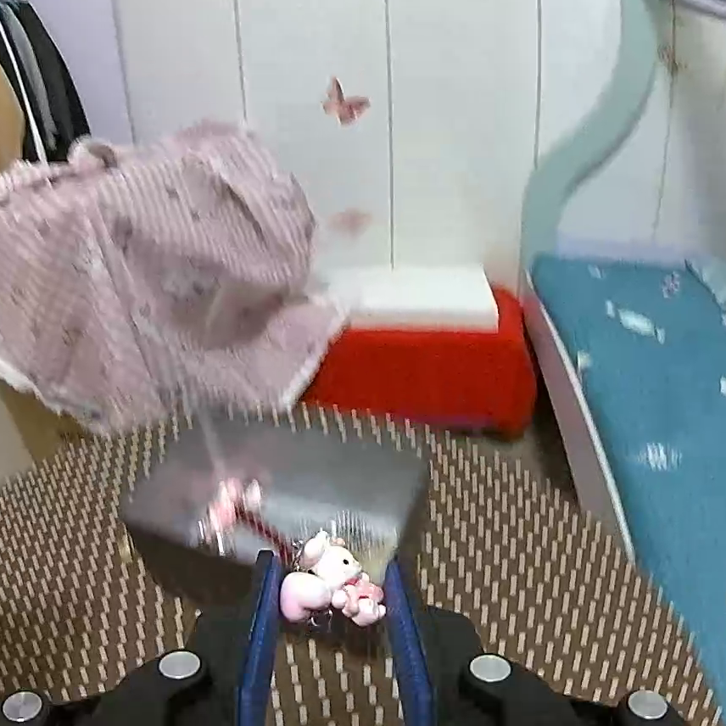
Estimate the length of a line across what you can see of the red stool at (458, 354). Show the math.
Physical size ≈ 48.9 cm
Edges: (341, 335), (532, 367)
Size in the image = √((532 − 341)² + (367 − 335)²) = 194 px
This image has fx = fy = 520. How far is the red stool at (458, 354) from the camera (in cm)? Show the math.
Depth = focal length × physical size / size in the image = 520 × 48.9 / 194 = 131.1 cm
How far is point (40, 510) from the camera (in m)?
0.357
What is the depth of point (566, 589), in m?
0.273
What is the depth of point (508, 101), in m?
1.114
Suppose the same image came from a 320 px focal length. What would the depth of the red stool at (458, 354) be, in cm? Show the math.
Depth = focal length × physical size / size in the image = 320 × 48.9 / 194 = 80.7 cm
